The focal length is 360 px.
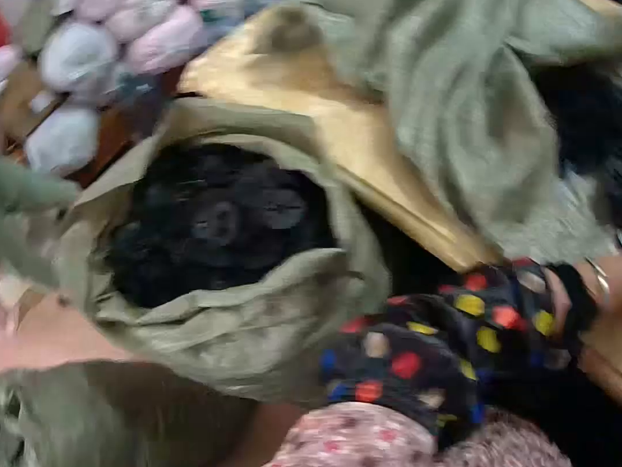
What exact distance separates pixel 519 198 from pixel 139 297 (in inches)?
19.82

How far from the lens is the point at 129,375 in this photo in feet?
2.21

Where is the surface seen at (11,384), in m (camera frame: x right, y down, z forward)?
(-0.584, 0.298, 0.458)

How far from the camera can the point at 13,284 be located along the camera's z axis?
52.05 inches

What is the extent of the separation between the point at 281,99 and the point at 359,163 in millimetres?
214

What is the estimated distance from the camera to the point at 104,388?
1.958 feet

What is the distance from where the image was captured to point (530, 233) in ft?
1.10

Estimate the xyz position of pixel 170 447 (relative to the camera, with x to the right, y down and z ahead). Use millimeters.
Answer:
(-329, 501, 673)

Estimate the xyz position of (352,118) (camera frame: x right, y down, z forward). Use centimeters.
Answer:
(6.3, -17.7, 52.7)

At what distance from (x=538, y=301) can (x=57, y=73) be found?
182.0cm

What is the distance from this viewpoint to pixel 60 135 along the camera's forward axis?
49.91 inches

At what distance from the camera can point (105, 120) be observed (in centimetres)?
143.6

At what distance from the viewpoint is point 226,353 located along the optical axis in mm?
400

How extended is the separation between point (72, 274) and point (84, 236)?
0.215 feet

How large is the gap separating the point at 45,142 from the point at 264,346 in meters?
1.56

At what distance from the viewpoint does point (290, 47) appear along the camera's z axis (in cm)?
59.0

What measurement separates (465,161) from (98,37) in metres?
1.66

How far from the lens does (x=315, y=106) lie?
22.27 inches
